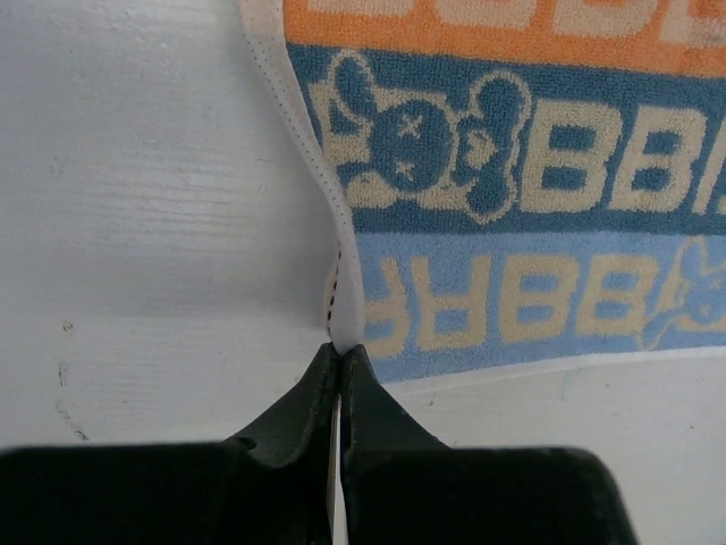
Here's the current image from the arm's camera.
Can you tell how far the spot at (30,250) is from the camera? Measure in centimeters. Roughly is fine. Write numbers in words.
Fifteen centimetres
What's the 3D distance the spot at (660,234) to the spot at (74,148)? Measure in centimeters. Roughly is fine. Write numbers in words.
Twenty-two centimetres
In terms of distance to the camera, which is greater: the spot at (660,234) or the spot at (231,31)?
The spot at (660,234)
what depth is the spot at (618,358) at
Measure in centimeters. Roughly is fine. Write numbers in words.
Twenty-one centimetres
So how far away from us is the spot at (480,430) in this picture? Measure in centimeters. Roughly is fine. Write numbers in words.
Twenty-three centimetres
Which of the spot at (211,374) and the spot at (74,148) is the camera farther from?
The spot at (211,374)
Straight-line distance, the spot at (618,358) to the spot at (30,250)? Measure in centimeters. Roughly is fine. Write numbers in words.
Twenty-five centimetres
